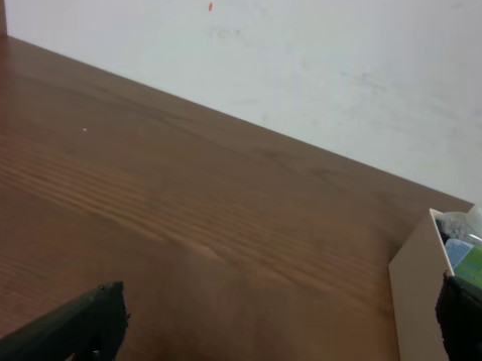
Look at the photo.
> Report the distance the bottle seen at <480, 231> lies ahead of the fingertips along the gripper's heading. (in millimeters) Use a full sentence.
Ignoring sideways offset, the bottle seen at <480, 231> is ahead of the fingertips along the gripper's pointing direction by 177 millimeters.
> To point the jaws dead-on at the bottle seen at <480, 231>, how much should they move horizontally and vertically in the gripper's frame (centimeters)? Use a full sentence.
Move the gripper 18.8 centimeters to the right and 10.1 centimeters down.
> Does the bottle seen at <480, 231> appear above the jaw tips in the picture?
Yes.
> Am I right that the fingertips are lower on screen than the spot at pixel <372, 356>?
No.
